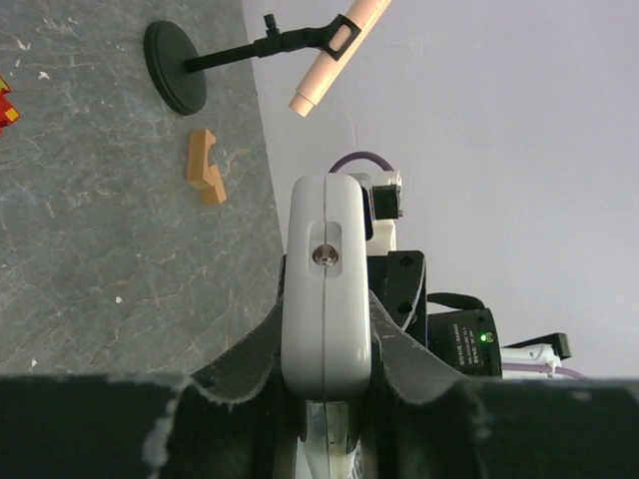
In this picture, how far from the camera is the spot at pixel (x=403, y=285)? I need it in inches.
It's about 9.5 in away.
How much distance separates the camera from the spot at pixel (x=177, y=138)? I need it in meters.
Its depth is about 0.546 m.
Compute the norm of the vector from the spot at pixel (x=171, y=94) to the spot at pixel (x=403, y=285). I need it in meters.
Looks like 0.416 m.
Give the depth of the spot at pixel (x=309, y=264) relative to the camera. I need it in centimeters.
That's 9.1 cm.
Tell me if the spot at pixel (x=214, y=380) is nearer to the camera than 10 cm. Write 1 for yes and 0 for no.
1
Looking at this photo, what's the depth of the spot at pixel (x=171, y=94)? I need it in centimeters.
The spot at pixel (x=171, y=94) sits about 52.6 cm away.
